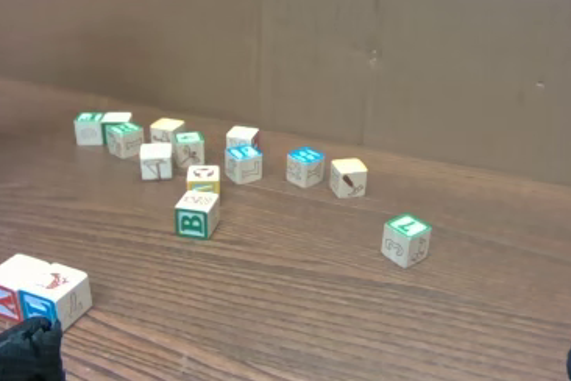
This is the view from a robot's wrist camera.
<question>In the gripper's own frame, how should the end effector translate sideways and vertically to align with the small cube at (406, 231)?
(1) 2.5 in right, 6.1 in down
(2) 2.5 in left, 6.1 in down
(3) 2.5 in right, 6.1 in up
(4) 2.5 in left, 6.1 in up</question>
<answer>1</answer>
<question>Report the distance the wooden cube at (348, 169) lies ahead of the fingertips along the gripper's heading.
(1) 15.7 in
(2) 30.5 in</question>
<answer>1</answer>
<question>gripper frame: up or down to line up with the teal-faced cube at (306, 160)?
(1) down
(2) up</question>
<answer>1</answer>
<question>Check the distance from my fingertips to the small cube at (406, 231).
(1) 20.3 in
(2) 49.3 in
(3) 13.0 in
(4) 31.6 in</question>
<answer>3</answer>
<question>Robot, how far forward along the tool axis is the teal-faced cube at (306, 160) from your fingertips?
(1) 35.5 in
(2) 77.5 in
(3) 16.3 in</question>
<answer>3</answer>
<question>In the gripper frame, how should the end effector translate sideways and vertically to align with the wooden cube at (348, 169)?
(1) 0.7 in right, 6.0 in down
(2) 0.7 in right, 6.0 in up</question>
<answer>1</answer>
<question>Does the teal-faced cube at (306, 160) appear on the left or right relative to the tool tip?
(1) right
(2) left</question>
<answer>2</answer>
